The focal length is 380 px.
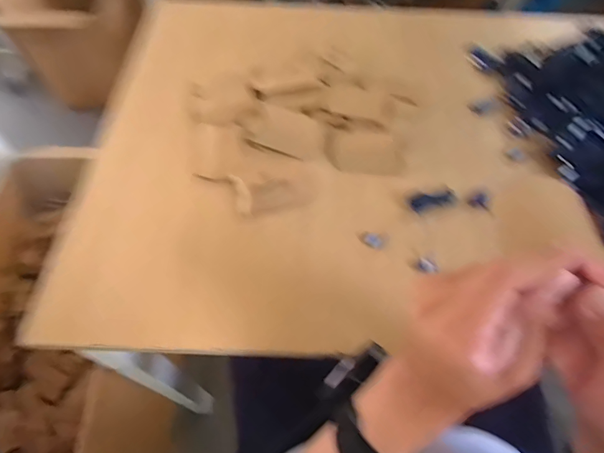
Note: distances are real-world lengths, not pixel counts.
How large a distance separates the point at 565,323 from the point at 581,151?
383 mm

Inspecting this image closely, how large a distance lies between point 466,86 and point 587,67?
14.7 centimetres

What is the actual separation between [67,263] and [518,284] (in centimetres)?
41.1

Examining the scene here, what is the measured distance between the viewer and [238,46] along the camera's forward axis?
60.8 cm

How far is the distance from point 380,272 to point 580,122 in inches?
13.80

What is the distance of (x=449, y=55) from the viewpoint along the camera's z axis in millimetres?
620

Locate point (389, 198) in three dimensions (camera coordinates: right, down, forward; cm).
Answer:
(10.3, -3.3, 45.2)

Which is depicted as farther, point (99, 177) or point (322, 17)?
point (322, 17)

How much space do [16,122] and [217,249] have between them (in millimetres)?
1677

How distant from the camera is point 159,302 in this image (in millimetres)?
403

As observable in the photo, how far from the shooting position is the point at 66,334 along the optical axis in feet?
1.201

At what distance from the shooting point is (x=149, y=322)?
38.8 centimetres

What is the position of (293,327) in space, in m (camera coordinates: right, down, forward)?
(-0.009, 0.104, 0.392)

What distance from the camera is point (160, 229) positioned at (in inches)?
17.25

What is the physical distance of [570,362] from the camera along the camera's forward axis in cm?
24.8

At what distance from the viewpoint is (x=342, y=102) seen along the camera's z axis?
529 mm

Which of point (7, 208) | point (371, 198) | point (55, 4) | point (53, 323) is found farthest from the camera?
point (55, 4)

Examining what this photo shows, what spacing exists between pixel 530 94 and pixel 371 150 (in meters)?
0.256

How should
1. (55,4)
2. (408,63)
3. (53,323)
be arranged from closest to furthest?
1. (53,323)
2. (408,63)
3. (55,4)

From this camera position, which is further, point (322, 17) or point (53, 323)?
point (322, 17)

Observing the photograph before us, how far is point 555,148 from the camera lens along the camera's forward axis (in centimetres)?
50.4

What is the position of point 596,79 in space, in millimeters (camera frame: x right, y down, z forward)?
(377, -188, 492)

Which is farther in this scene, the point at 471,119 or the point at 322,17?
the point at 322,17
